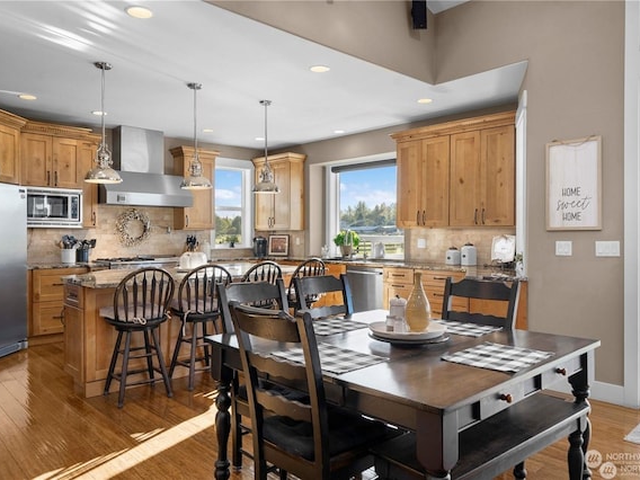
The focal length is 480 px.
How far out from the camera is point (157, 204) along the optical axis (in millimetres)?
6415

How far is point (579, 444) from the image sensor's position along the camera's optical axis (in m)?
2.14

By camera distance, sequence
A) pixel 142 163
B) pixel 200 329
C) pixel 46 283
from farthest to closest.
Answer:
pixel 142 163 → pixel 46 283 → pixel 200 329

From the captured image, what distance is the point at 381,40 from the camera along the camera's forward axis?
3.96 meters

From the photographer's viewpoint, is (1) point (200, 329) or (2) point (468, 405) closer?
(2) point (468, 405)

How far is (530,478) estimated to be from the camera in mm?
2477

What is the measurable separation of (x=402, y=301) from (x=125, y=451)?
1830mm

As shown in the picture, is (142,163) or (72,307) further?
(142,163)

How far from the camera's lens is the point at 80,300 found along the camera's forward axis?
372cm

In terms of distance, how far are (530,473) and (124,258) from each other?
18.0 ft

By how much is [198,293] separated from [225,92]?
2.00 meters

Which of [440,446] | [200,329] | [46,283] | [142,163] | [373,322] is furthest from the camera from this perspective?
[142,163]

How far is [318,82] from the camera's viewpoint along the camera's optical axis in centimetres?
443

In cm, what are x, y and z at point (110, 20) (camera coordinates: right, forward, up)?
(-135, 311, 142)

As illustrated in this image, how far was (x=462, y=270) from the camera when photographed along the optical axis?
16.2 feet

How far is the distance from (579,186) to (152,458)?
135 inches

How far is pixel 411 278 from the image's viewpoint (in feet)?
17.6

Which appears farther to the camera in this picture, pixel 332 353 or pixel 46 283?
pixel 46 283

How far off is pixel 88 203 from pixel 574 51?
17.9ft

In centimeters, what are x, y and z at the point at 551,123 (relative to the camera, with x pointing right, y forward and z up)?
(181, 381, 91)

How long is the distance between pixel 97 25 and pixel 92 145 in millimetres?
3233

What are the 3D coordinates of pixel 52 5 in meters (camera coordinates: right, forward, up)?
(-1.60, 2.87, 1.41)

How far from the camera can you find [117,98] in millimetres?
4970
